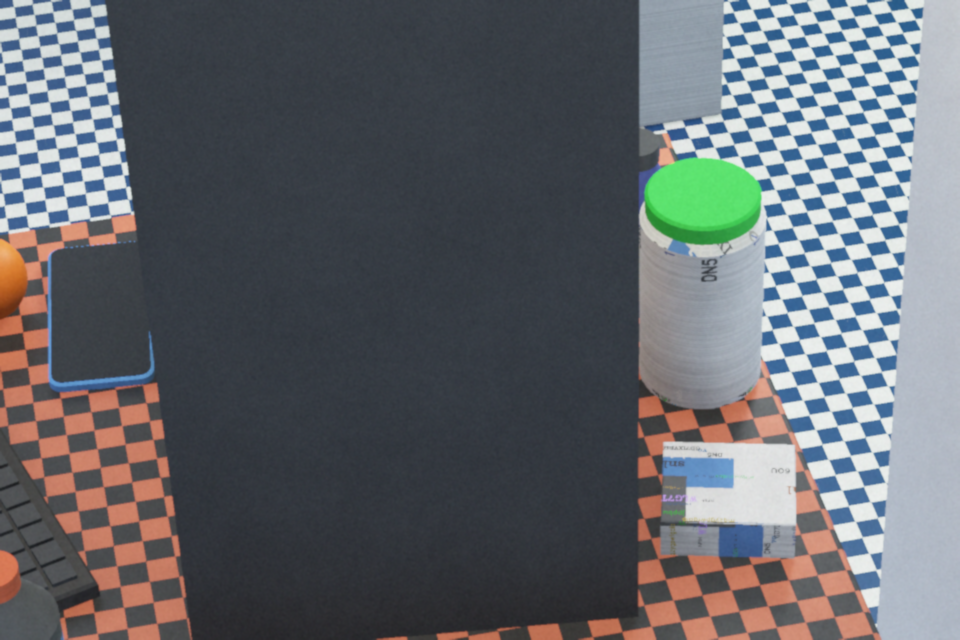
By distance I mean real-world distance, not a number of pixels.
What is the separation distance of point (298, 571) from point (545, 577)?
0.146m

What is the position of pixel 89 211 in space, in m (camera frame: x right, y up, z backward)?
(-0.430, 0.119, -3.379)

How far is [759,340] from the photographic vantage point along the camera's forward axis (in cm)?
196.7

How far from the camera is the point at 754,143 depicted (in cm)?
343.3

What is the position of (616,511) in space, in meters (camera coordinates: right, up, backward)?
(0.079, -0.111, -1.782)

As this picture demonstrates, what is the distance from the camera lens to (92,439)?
1.976 meters

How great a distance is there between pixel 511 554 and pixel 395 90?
0.346m

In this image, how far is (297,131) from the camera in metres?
1.584

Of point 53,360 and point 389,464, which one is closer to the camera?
point 389,464

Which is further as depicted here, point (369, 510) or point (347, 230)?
point (369, 510)

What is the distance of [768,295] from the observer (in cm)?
323.5

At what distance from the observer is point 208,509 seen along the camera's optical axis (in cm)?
175.3

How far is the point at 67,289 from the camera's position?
207.8 centimetres

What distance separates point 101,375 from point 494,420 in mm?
382

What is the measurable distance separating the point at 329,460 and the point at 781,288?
1.563 metres

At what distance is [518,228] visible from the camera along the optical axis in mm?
1638

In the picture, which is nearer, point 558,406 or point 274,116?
point 274,116
